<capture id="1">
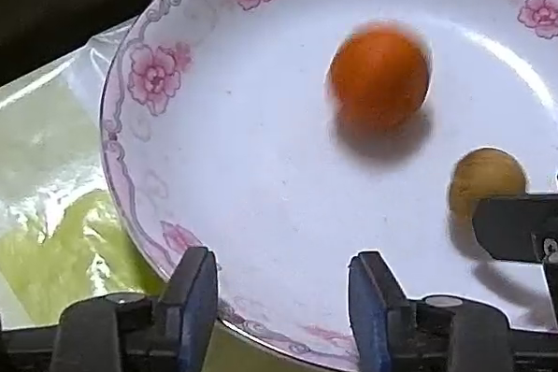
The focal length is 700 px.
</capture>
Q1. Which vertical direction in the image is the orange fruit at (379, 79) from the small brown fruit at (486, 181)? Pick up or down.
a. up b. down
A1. a. up

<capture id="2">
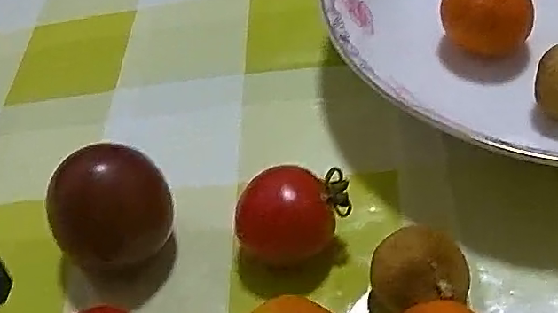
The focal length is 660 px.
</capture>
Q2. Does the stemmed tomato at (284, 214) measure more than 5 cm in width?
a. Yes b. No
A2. b. No

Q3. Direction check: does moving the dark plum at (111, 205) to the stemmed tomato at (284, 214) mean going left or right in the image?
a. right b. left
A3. a. right

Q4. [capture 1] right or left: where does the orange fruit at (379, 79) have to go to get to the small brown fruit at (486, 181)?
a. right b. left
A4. a. right

